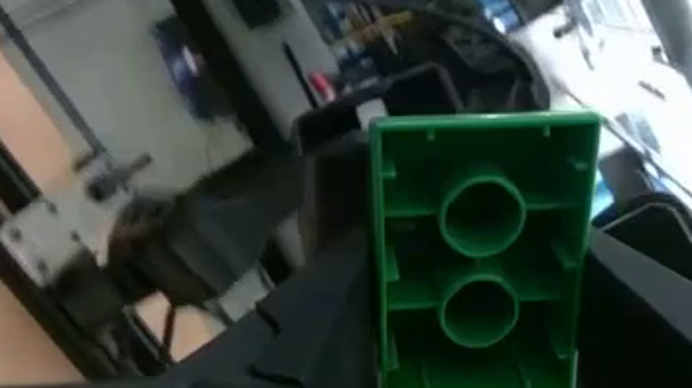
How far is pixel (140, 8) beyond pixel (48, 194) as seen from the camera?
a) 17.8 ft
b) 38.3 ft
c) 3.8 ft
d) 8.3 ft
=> d)
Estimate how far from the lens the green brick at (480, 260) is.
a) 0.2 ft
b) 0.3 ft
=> b)
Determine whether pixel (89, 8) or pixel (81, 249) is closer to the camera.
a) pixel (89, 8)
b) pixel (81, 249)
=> b)
